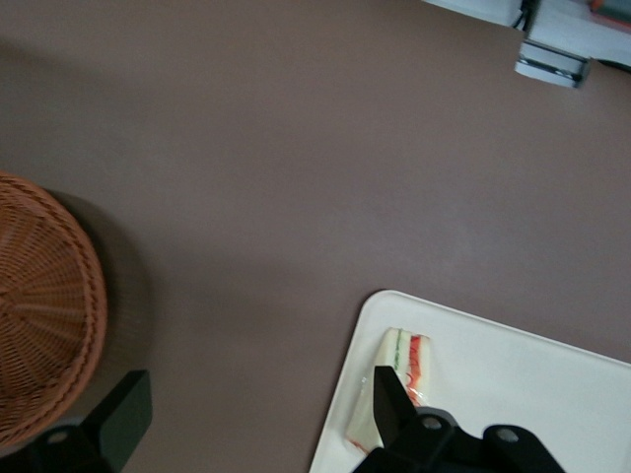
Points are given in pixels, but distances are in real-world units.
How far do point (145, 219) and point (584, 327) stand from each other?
52.8cm

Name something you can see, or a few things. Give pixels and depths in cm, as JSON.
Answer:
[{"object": "tray", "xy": [513, 384], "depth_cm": 44.5}]

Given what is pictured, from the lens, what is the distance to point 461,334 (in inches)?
17.50

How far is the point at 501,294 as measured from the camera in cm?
44.6

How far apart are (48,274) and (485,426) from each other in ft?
1.744

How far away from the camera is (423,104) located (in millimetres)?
447

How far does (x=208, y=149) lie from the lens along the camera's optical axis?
1.455ft

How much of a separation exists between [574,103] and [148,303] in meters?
0.550

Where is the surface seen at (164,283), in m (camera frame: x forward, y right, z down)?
(0.441, -0.178, 0.048)

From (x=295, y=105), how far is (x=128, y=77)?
19.7cm

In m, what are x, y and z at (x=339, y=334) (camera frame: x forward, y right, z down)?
(0.444, 0.025, 0.108)

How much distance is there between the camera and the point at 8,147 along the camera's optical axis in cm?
44.0

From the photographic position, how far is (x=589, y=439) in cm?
44.4

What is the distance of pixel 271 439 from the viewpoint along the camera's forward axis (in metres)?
0.442

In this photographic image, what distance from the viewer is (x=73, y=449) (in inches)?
3.68
